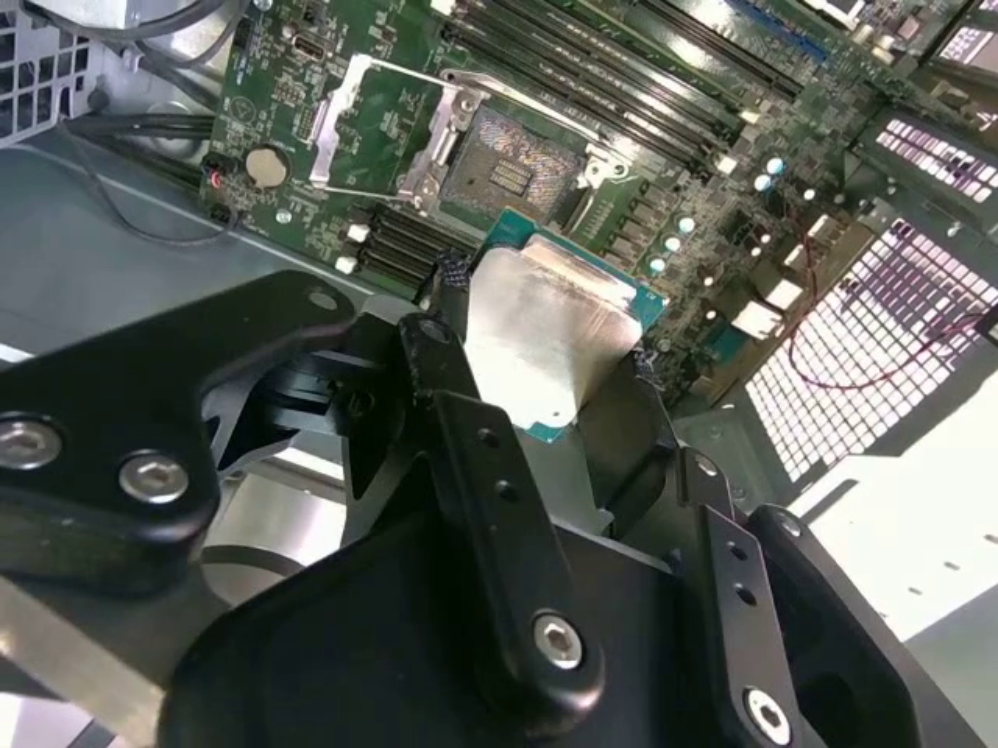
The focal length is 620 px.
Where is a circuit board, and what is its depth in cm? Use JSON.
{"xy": [677, 133], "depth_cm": 29.9}
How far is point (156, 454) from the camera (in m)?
0.064
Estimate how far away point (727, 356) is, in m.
0.362
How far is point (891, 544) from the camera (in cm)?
47.6
